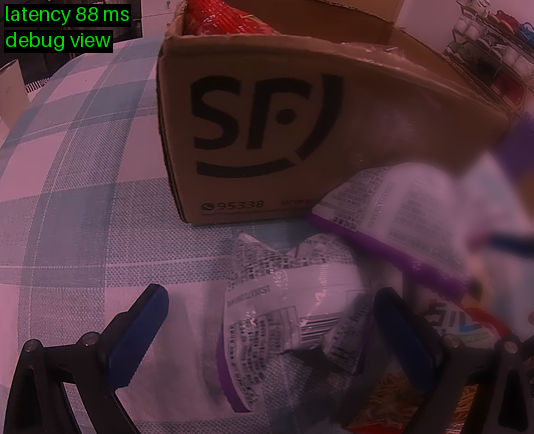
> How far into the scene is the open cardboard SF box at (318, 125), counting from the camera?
around 9.5 cm
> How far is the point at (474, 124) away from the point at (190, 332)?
around 21.8 cm
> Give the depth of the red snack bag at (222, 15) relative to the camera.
around 10.4 cm
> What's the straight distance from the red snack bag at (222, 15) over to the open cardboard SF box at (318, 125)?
around 9.1 cm
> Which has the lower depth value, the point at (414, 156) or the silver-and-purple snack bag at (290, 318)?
the silver-and-purple snack bag at (290, 318)
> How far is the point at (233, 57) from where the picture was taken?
around 6.3 cm
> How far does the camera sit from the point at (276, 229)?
around 17.5 cm
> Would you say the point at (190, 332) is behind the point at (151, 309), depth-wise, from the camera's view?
yes
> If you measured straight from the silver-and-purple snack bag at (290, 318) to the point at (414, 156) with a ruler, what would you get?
around 11.3 cm
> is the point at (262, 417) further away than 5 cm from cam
yes
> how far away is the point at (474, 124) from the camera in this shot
around 10.3 cm
